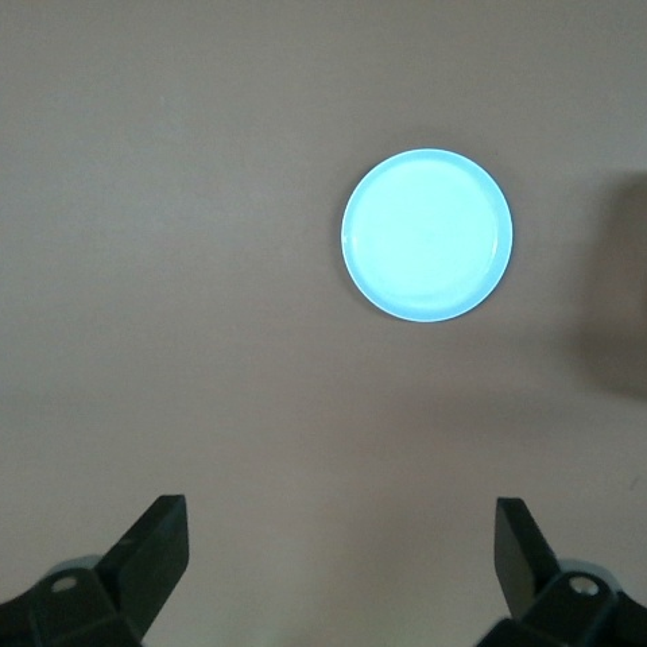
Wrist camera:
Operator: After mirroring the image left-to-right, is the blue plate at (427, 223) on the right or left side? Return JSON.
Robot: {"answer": "left"}
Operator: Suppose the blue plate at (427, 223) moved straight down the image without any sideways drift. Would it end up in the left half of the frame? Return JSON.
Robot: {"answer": "no"}
